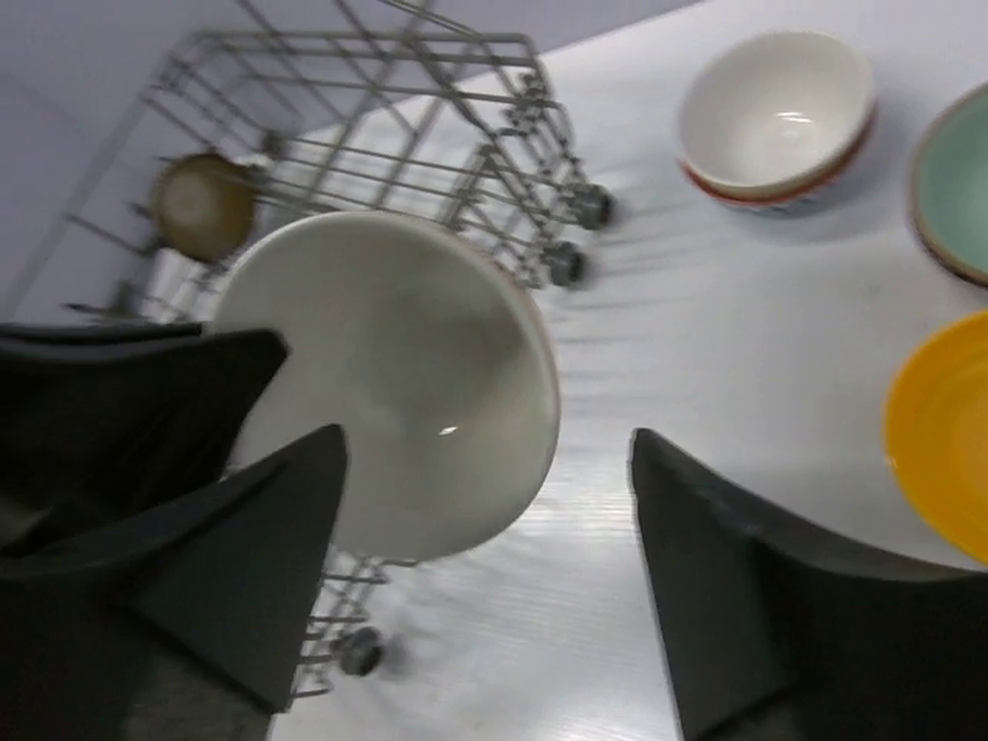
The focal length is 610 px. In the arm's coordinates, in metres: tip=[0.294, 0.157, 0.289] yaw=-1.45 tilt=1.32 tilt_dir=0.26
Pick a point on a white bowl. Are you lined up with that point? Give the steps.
White bowl: at (420, 346)
Spot straight below the gripper: (719, 557)
Gap right in the image ≈ -0.052 m
Gap up in the image ≈ 0.054 m
Image right, in the arm's axes = (cos(yaw), sin(yaw)) = (cos(-1.45), sin(-1.45)) = (0.121, -0.993)
Image up, in the arm's axes = (-sin(yaw), cos(yaw)) = (0.993, 0.121)
Move = gap right * image right + gap up * image up = -0.052 * (0.121, -0.993) + 0.054 * (0.993, 0.121) = (0.047, 0.058) m
New position = tip + move = (0.294, 0.157) + (0.047, 0.058) = (0.341, 0.215) m
Distance to move = sqrt(0.047^2 + 0.058^2) = 0.075 m
Lined up (within 0.02 m)? 0.075 >= 0.02, so no
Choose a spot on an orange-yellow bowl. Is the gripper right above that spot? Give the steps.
Orange-yellow bowl: at (937, 397)
Spot straight below the gripper: (719, 557)
Gap right in the image ≈ 0.125 m
Gap up in the image ≈ 0.063 m
Image right, in the arm's axes = (cos(yaw), sin(yaw)) = (cos(-1.45), sin(-1.45)) = (0.121, -0.993)
Image up, in the arm's axes = (-sin(yaw), cos(yaw)) = (0.993, 0.121)
Move = gap right * image right + gap up * image up = 0.125 * (0.121, -0.993) + 0.063 * (0.993, 0.121) = (0.078, -0.117) m
New position = tip + move = (0.294, 0.157) + (0.078, -0.117) = (0.372, 0.040) m
Distance to move = sqrt(0.078^2 + (-0.117)^2) = 0.141 m
Lined up (within 0.02 m)? 0.141 >= 0.02, so no
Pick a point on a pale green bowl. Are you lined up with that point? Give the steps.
Pale green bowl: at (948, 189)
Spot straight below the gripper: (719, 557)
Gap right in the image ≈ 0.155 m
Gap up in the image ≈ 0.177 m
Image right, in the arm's axes = (cos(yaw), sin(yaw)) = (cos(-1.45), sin(-1.45)) = (0.121, -0.993)
Image up, in the arm's axes = (-sin(yaw), cos(yaw)) = (0.993, 0.121)
Move = gap right * image right + gap up * image up = 0.155 * (0.121, -0.993) + 0.177 * (0.993, 0.121) = (0.195, -0.132) m
New position = tip + move = (0.294, 0.157) + (0.195, -0.132) = (0.489, 0.025) m
Distance to move = sqrt(0.195^2 + (-0.132)^2) = 0.235 m
Lined up (within 0.02 m)? 0.235 >= 0.02, so no
